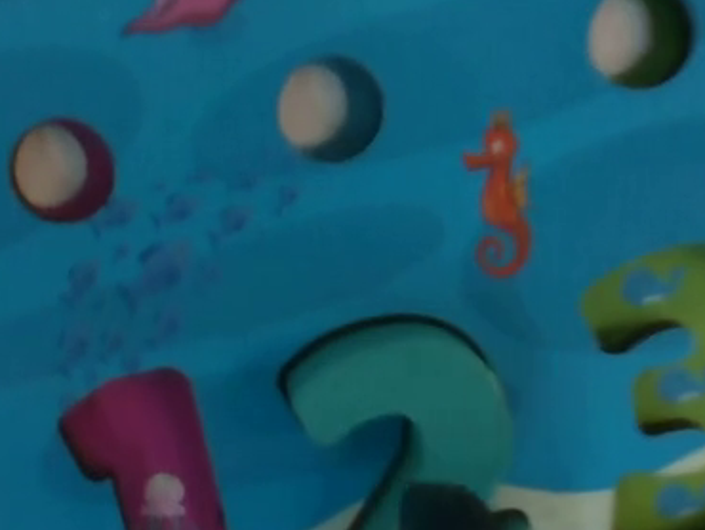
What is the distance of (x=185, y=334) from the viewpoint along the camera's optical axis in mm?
131

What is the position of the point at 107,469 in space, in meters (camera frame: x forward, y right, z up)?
(0.133, -0.029, -0.024)

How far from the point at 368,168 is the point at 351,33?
15 millimetres

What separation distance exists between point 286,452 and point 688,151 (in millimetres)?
57

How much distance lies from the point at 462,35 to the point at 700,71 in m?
0.03

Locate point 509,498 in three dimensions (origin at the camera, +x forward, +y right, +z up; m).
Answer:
(0.140, 0.019, -0.028)

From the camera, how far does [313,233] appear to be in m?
0.13

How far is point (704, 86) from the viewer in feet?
0.44

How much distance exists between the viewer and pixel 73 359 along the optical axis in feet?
0.43

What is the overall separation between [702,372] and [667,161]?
26 millimetres

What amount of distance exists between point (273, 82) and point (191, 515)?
0.05m

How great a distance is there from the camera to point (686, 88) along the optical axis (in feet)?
0.44

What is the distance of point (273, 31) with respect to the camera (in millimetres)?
127

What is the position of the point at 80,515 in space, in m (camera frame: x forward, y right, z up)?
(0.134, -0.032, -0.030)

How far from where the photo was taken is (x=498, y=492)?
140 millimetres

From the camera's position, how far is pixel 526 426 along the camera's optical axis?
13.9 centimetres

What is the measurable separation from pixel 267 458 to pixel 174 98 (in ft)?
0.14

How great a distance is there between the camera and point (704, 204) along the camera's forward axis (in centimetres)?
13.7
